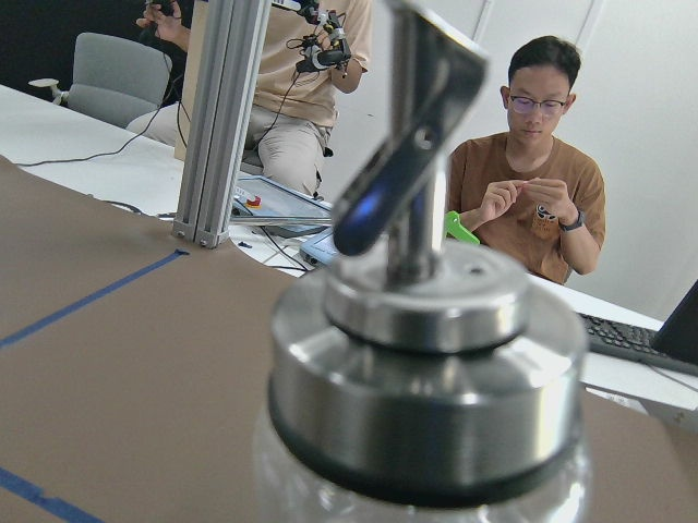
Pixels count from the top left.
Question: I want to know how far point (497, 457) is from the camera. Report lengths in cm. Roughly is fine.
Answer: 17 cm

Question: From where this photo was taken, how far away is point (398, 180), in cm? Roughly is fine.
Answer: 18 cm

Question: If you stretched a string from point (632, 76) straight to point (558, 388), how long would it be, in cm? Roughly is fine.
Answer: 236 cm

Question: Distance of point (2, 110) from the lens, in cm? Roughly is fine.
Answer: 130 cm

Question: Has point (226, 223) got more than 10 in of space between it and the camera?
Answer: yes

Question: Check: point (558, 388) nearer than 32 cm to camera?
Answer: yes

